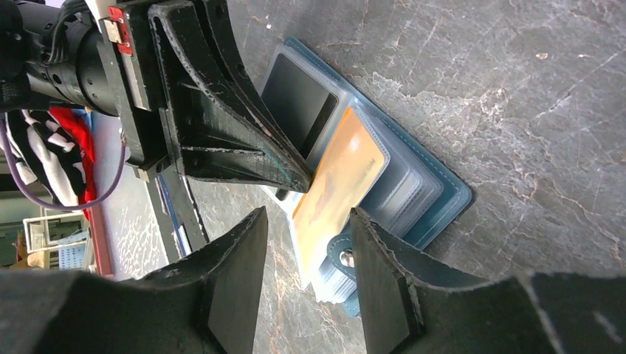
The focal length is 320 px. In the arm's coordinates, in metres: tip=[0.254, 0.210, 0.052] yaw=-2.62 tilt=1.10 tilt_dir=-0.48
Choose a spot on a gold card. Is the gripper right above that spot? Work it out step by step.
Gold card: at (353, 162)
Going straight down, the gripper lands at: (337, 209)
Offset right in the image ≈ 0.009 m
Offset up in the image ≈ 0.025 m
Image right, in the arm's axes = (cos(yaw), sin(yaw)) = (cos(-2.62), sin(-2.62)) = (-0.867, -0.498)
Image up, in the arm's axes = (-sin(yaw), cos(yaw)) = (0.498, -0.867)
Move = offset right × image right + offset up × image up = 0.009 × (-0.867, -0.498) + 0.025 × (0.498, -0.867) = (0.005, -0.026) m
Target = tip + move = (0.254, 0.210) + (0.005, -0.026) = (0.259, 0.184) m
Length of the move = √(0.005² + (-0.026)²) = 0.026 m
Lined up (within 0.02 m)? 0.026 ≥ 0.02, so no
